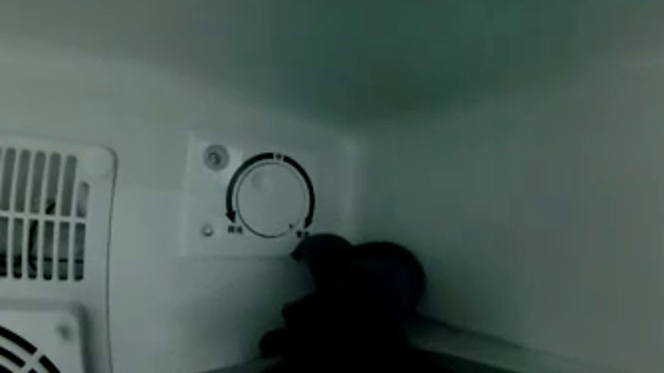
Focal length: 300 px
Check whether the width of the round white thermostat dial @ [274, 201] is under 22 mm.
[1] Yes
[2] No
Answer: [2] No
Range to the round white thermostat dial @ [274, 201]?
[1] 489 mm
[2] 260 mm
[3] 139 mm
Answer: [3] 139 mm
